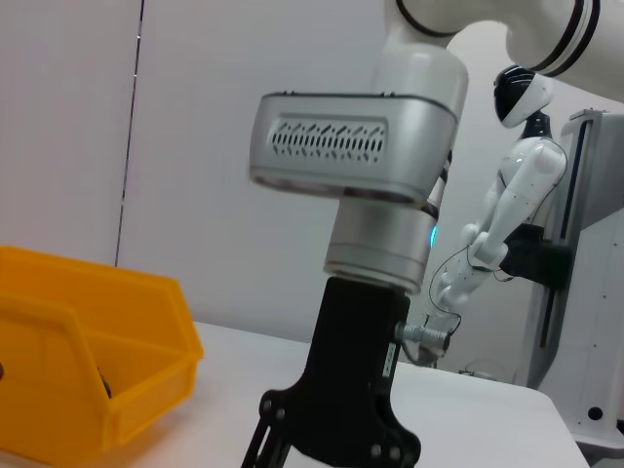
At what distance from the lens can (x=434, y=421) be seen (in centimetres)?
58.9

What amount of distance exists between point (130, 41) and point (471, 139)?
65.60 inches

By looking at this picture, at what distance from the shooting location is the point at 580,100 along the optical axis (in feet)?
7.268

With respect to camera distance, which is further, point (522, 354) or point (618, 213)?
point (522, 354)

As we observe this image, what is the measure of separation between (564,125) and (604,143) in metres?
0.328

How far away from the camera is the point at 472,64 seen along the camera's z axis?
2.235 metres

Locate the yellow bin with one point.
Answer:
(89,341)

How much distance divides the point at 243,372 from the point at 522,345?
1812 millimetres

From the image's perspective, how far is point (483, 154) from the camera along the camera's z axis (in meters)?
2.236

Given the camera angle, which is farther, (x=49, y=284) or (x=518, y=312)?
(x=518, y=312)

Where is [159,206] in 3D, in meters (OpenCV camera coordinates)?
(-0.206, -0.043, 0.838)

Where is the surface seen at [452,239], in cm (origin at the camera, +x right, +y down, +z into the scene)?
(56.0, 1.1, 226.8)

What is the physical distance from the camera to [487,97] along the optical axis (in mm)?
2220

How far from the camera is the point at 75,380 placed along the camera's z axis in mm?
396

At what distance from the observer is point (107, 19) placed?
29.53 inches

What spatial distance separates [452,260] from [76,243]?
1.325m

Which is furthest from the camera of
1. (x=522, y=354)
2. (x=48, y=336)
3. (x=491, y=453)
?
(x=522, y=354)

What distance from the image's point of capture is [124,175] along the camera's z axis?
844mm
